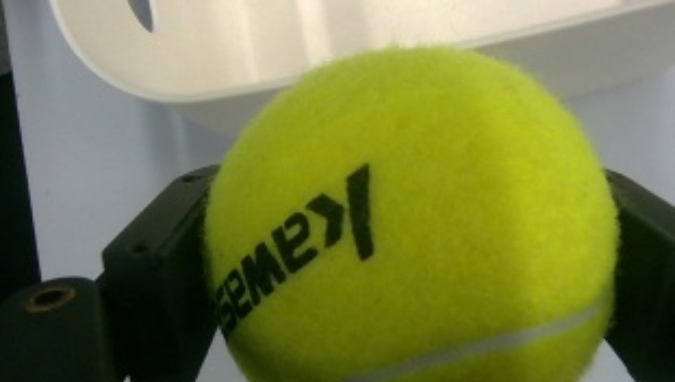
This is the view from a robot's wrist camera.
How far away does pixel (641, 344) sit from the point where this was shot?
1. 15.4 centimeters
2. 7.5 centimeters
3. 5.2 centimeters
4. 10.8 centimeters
2. 7.5 centimeters
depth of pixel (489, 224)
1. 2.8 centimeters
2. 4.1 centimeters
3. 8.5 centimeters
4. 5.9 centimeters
4. 5.9 centimeters
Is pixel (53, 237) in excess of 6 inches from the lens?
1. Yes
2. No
1. Yes
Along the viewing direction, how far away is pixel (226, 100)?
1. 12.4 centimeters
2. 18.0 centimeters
1. 12.4 centimeters
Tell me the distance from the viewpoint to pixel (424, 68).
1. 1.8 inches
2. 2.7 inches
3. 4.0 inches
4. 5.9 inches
2. 2.7 inches
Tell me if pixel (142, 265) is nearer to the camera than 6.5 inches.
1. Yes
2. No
1. Yes
